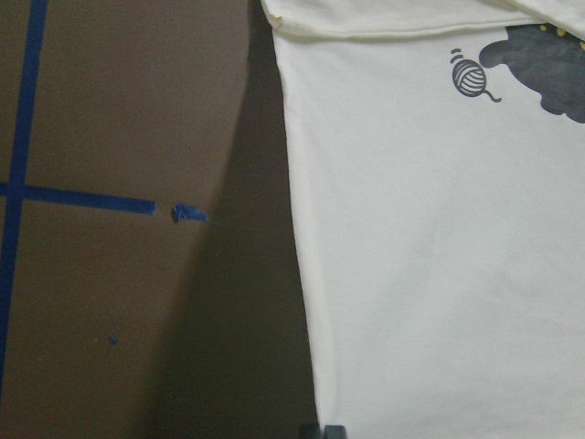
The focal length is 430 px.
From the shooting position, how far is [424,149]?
314 mm

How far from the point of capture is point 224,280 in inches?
11.72

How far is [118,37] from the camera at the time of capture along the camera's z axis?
11.09 inches

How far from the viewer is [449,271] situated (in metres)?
0.314

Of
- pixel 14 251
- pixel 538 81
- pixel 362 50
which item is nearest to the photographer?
pixel 14 251

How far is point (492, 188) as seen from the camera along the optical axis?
323mm

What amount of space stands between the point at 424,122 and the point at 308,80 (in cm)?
9.1

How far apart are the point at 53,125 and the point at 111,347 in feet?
0.498

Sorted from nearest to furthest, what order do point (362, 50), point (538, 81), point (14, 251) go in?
point (14, 251)
point (362, 50)
point (538, 81)

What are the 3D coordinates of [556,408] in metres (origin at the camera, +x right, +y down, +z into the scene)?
(0.196, 0.138, 0.314)

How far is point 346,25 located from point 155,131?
15.5cm

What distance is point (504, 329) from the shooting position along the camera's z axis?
1.044 ft

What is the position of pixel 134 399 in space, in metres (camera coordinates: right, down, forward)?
(-0.108, 0.121, 0.291)

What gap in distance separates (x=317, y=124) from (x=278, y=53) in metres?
0.056

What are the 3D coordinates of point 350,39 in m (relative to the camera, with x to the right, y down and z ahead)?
(0.041, -0.130, 0.304)

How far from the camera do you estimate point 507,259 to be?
0.324 m

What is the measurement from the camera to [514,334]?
1.048ft

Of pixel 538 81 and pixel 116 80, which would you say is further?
pixel 538 81

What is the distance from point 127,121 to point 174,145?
3.4 cm

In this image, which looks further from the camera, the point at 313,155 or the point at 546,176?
the point at 546,176

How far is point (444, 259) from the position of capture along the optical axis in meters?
0.314

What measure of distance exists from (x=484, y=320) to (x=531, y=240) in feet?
0.241

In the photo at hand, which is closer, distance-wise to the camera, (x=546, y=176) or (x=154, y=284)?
(x=154, y=284)
